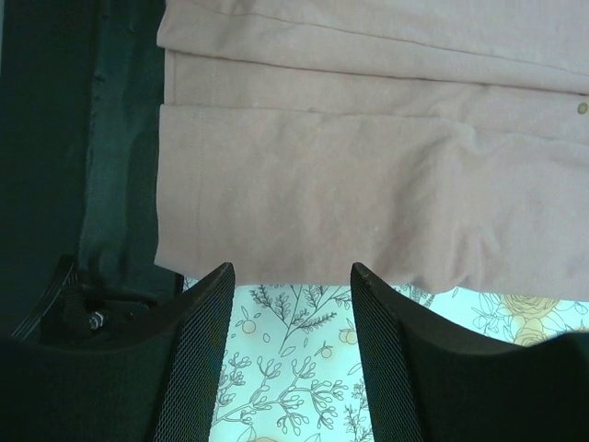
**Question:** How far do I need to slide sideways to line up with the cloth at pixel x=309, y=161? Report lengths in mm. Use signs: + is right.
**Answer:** 10

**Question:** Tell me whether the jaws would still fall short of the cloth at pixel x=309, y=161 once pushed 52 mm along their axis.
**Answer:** yes

